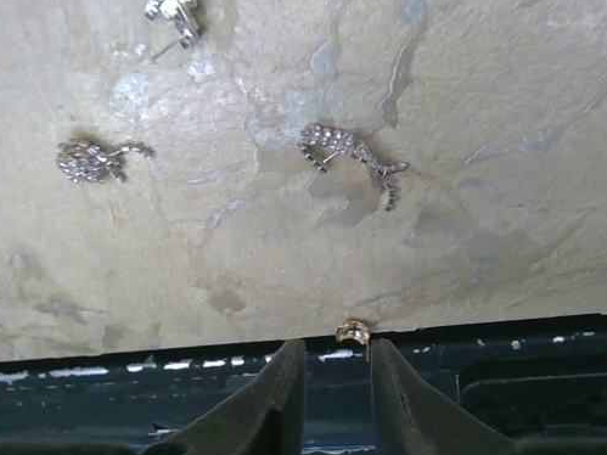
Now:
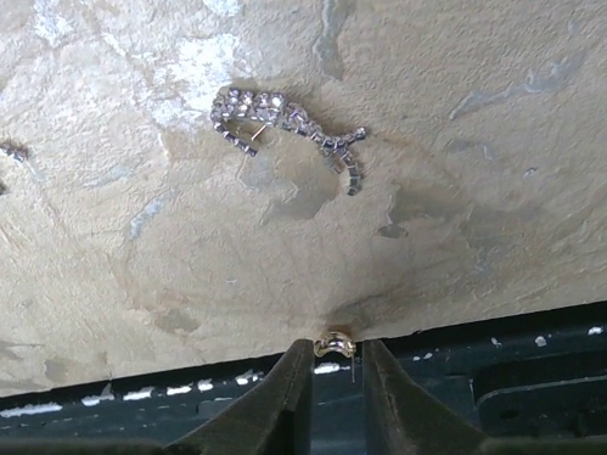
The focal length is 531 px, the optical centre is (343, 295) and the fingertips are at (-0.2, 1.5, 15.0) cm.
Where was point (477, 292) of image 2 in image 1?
[470, 299]
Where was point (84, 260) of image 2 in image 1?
[168, 242]
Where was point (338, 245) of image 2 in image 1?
[370, 249]
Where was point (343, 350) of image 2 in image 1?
[359, 338]
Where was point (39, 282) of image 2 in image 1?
[125, 256]
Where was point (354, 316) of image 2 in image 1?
[371, 310]
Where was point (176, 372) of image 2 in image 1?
[215, 348]
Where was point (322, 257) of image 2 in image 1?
[356, 258]
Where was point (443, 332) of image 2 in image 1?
[439, 331]
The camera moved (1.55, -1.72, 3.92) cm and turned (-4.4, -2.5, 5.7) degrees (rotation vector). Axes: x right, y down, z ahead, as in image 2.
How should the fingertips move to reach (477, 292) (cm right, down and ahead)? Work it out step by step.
In image 1: (470, 299)
Lens distortion: small
With the camera's turn undone = (470, 299) rotated by (4.4, 2.5, -5.7) degrees = (493, 244)
Disparity in y = 244 − 292 = -48 px
Pixels from centre = 244 − 295 = -51 px
Depth = (focal length × move down − pixels from centre × move ahead) / disparity = (531 × (-1.72) − (-51) × 3.92) / (-48) = (-913.32 − (-199.92)) / (-48) = -713.4 / (-48) = 14.9 cm
Right of the camera = (x − centre x) × depth / focal length = (477 − 343) × 14.9 / 531 = 3.8 cm
Down from the camera = (y − centre y) × depth / focal length = (292 − 295) × 14.9 / 531 = -0.1 cm
From the fingertips = (right, down, depth) − fingertips = (3.8, -0.1, 14.9) − (-0.2, 1.5, 15.0) = (4.0, -1.6, -0.1) cm
If I closed now, would that point be between the fingertips? maybe
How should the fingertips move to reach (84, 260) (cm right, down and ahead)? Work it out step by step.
In image 1: (168, 242)
Lens distortion: small
With the camera's turn undone = (168, 242) rotated by (4.4, 2.5, -5.7) degrees = (185, 218)
Disparity in x = 185 − 84 = 101 px
Pixels from centre = 185 − 343 = -158 px
Depth = (focal length × move right − pixels from centre × move ahead) / disparity = (531 × 1.55 − (-158) × 3.92) / 101 = (823.05 − (-619.36)) / 101 = 1442.41 / 101 = 14.3 cm
Right of the camera = (x − centre x) × depth / focal length = (84 − 343) × 14.3 / 531 = -7.0 cm
Down from the camera = (y − centre y) × depth / focal length = (260 − 295) × 14.3 / 531 = -0.9 cm
From the fingertips = (right, down, depth) − fingertips = (-7.0, -0.9, 14.3) − (-0.2, 1.5, 15.0) = (-6.8, -2.4, -0.7) cm
If I closed now, would that point be between the fingertips? no
